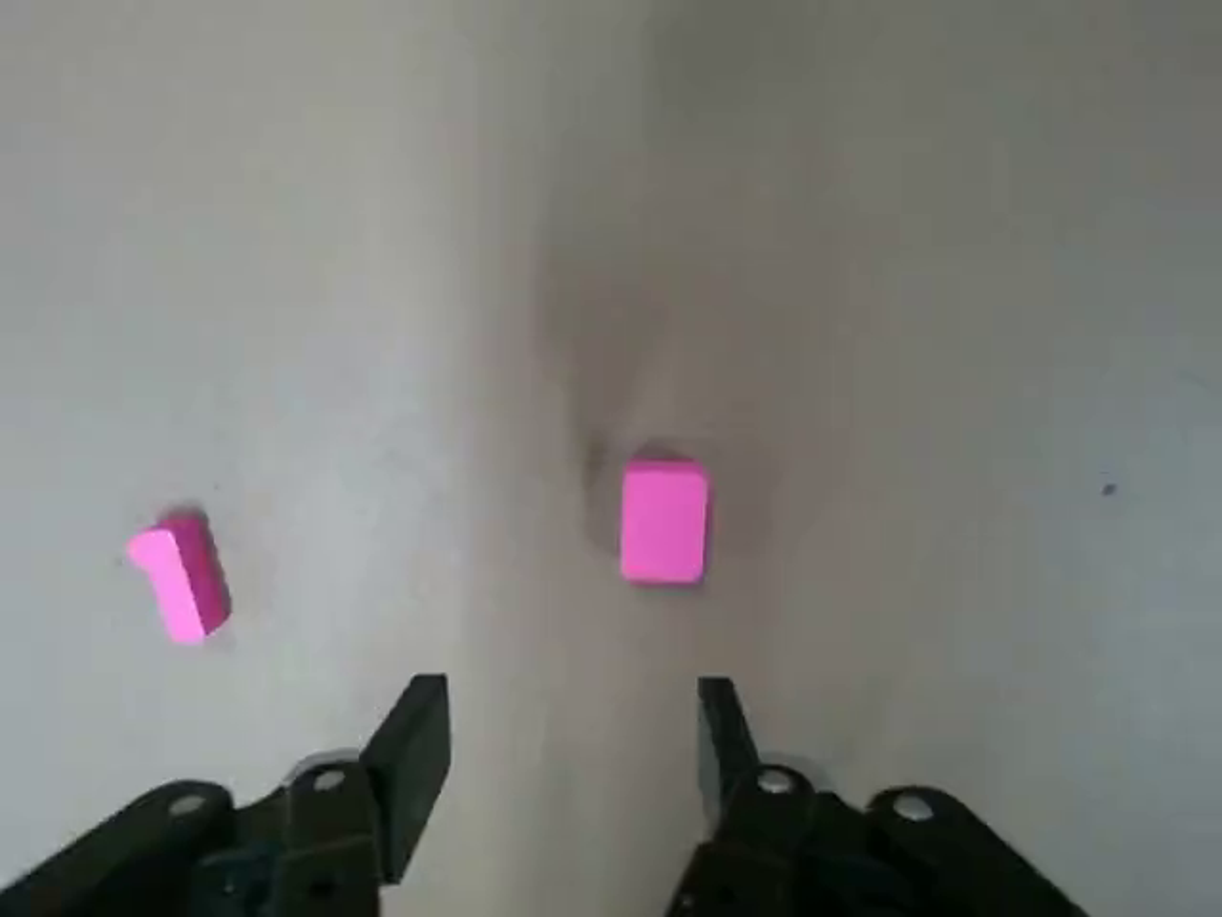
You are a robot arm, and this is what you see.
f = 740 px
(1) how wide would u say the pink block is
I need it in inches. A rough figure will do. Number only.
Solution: 1
